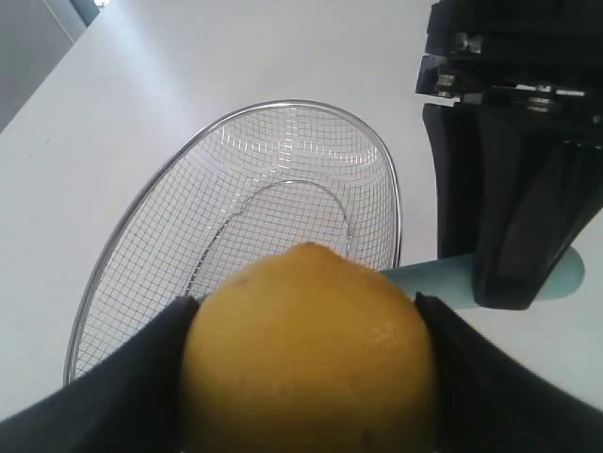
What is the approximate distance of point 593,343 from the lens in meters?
0.312

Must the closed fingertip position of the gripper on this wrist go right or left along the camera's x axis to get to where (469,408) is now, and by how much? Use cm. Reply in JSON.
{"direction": "right", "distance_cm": 2.8}

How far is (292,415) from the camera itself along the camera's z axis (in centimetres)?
7.4

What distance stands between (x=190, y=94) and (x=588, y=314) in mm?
429

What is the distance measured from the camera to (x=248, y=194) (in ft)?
1.381

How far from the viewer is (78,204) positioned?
465 mm

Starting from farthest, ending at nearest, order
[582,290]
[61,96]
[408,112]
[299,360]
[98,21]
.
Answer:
[98,21]
[61,96]
[408,112]
[582,290]
[299,360]

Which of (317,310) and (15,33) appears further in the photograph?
(15,33)

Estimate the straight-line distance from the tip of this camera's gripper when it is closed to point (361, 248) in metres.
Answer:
0.250

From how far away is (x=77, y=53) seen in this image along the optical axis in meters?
0.624

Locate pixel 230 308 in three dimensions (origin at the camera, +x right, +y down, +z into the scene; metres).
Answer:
(-0.013, 0.019, 0.086)

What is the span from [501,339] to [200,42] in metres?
0.470

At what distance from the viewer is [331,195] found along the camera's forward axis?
0.403 m

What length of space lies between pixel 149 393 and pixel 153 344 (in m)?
0.010

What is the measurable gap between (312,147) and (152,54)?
0.307 metres

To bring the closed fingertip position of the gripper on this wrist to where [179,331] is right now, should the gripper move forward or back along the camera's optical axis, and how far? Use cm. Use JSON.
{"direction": "back", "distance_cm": 2.2}

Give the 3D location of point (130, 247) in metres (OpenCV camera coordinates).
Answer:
(-0.133, 0.033, 0.366)

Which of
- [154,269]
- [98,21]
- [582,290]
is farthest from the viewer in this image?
[98,21]

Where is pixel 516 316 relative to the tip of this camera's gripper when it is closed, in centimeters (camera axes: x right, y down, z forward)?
(15.2, 4.7, 21.3)

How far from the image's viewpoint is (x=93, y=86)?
1.878 ft

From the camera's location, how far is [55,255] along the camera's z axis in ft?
1.433

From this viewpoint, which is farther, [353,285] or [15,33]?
[15,33]

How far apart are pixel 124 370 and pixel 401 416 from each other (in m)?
0.049

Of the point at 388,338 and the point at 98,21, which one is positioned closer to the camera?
the point at 388,338

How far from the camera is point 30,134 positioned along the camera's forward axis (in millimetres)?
543

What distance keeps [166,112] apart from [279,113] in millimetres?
176

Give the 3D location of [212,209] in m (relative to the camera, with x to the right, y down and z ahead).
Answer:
(-0.078, 0.004, 0.412)
